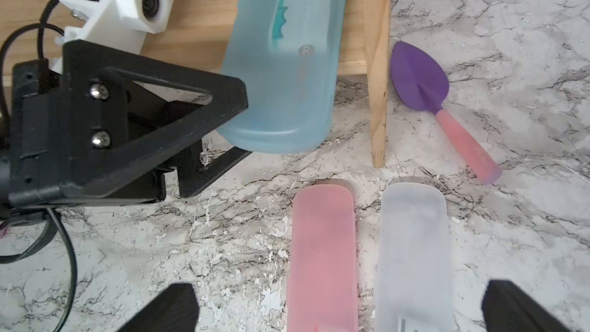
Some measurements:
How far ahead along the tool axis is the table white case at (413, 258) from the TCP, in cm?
18.0

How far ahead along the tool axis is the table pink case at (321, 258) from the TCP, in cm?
18.3

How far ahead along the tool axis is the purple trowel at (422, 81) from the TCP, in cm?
35.4

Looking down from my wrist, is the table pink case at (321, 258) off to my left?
yes

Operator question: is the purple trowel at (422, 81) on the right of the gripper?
yes

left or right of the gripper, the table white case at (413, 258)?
right

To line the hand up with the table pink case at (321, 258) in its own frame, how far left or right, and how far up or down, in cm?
left 1.2, then down 18.8

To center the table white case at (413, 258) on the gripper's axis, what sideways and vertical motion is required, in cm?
right 8.8, then down 18.3

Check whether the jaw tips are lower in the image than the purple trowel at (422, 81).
yes

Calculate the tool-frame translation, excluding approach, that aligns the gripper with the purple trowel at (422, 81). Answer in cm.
right 12.6, then down 5.3

